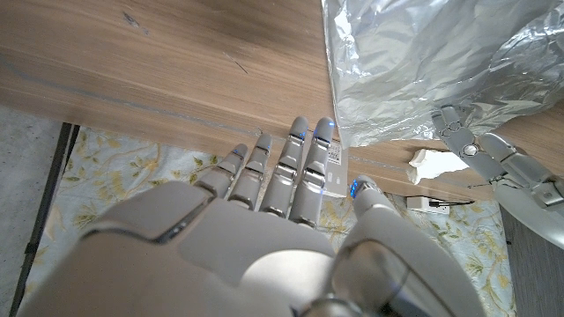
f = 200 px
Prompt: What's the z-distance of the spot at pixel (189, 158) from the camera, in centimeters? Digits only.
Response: 63.7

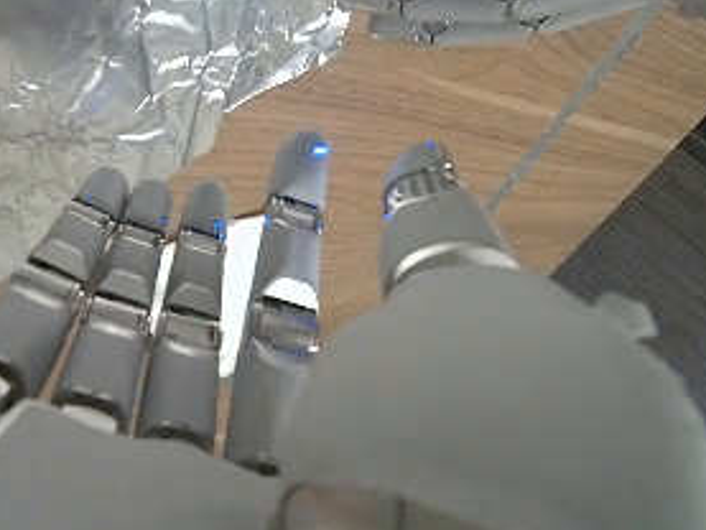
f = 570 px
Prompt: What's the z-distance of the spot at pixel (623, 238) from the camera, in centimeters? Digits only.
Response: 178.6

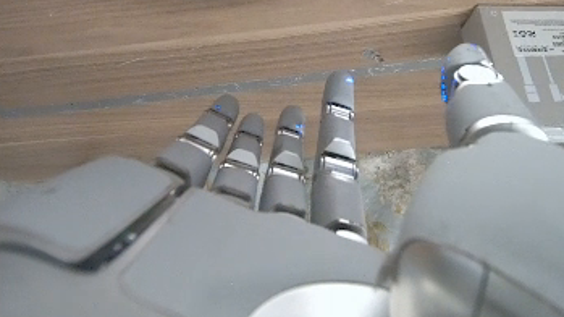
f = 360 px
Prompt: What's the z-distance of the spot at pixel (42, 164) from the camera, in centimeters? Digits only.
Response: 61.3

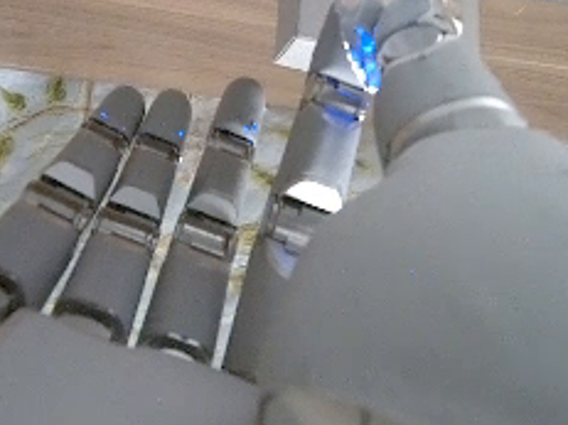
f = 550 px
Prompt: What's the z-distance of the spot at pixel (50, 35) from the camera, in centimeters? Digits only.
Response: 49.6

